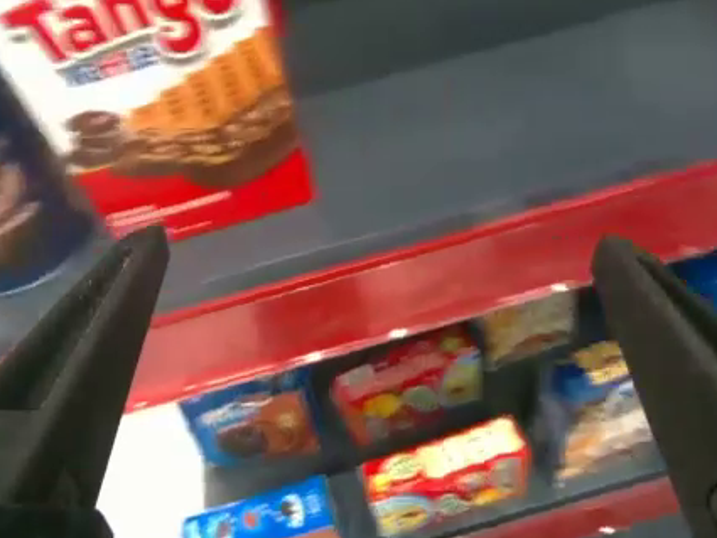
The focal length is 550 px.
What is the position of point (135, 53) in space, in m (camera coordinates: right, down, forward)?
(-0.076, -0.073, 0.185)

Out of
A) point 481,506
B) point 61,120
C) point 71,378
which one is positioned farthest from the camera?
point 481,506

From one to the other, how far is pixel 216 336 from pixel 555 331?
44.1 cm

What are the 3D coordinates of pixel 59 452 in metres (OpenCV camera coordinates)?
(-0.043, 0.026, 0.077)

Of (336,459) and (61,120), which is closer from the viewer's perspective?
(61,120)

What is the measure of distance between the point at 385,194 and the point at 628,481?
39.8cm

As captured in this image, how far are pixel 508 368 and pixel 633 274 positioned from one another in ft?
1.60

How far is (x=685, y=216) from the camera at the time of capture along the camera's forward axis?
0.24 metres

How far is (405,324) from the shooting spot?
233 millimetres

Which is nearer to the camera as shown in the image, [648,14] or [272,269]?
[272,269]

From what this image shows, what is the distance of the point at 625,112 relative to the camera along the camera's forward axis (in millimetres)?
265

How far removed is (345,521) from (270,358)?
1.072ft

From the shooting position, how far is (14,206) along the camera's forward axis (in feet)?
0.71

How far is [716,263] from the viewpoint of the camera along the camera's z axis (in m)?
0.51

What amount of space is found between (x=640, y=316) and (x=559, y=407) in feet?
1.13

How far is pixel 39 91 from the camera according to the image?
0.608ft

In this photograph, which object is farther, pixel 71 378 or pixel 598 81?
pixel 598 81

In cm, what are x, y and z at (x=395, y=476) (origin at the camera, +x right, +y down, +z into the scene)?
(3.0, 16.8, 44.4)

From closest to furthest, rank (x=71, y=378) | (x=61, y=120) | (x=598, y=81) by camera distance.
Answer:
(x=71, y=378) → (x=61, y=120) → (x=598, y=81)

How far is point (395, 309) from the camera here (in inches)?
9.02

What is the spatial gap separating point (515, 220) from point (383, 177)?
6.2 cm

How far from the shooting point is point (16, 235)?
22.1 cm

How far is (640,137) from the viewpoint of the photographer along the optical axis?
0.815ft
